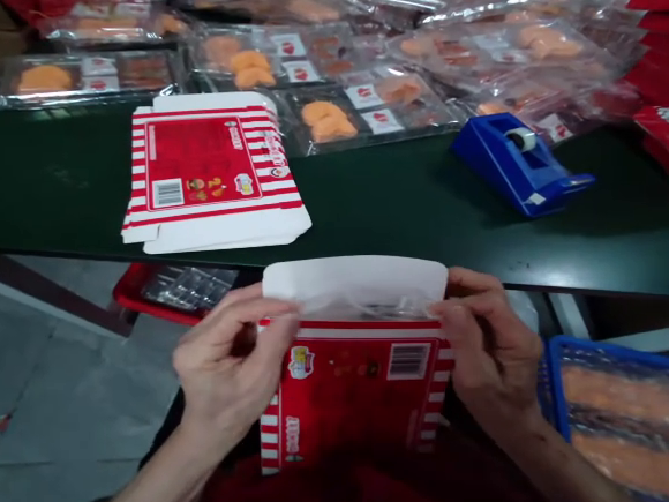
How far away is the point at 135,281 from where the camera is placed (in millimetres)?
915

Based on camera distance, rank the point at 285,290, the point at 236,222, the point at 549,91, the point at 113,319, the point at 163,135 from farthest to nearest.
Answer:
1. the point at 113,319
2. the point at 549,91
3. the point at 163,135
4. the point at 236,222
5. the point at 285,290

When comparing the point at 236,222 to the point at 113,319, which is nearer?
the point at 236,222

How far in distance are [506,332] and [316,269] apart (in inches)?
4.94

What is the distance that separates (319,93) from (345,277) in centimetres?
34.2

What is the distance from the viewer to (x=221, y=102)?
414 mm

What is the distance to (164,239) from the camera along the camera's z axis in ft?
1.034

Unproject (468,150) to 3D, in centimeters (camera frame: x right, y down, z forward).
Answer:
(15.8, -15.6, 41.0)

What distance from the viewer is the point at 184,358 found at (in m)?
0.225

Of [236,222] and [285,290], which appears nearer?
[285,290]

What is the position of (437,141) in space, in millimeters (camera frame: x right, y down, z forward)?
(132, -184, 445)

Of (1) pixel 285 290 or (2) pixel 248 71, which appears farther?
(2) pixel 248 71

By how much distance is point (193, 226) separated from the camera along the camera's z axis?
32.2 centimetres

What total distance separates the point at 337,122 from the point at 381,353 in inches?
13.20

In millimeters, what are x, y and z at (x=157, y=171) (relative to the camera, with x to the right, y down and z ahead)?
(-175, -103, 348)

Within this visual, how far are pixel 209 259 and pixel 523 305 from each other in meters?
0.831

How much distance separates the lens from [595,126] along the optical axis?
47.4 centimetres

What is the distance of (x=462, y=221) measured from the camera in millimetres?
457

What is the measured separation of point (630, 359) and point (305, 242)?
87.0 centimetres

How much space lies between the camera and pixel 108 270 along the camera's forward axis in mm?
1105

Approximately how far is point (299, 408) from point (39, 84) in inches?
21.72

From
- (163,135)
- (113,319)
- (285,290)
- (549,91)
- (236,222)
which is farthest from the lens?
(113,319)

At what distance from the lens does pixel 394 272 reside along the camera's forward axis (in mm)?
262
